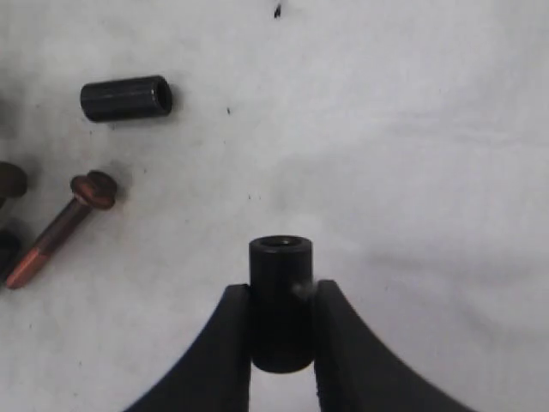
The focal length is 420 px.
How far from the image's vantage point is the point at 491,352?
172 mm

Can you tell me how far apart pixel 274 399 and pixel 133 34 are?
170 millimetres

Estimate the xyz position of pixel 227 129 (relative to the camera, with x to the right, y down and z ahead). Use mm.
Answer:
(-21, -25, 181)

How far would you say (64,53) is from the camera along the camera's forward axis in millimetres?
188

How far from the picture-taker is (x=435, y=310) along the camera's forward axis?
0.570 ft

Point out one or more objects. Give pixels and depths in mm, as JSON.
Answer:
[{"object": "upright black sleeve", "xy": [282, 258], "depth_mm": 107}]

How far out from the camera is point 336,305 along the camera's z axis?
0.329 feet

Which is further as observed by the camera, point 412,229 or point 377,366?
point 412,229

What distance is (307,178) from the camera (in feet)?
0.58

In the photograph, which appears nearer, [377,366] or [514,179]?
[377,366]

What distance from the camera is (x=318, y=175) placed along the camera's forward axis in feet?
0.58

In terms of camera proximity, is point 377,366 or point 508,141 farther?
point 508,141

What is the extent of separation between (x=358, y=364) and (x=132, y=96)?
0.14 m

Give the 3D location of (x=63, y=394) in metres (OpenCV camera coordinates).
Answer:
(-0.101, 0.097, 0.201)

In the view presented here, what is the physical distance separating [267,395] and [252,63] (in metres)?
0.14

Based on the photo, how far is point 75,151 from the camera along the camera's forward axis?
19.1 centimetres

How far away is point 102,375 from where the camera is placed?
19.7 centimetres

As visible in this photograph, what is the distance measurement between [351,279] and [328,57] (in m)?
0.09
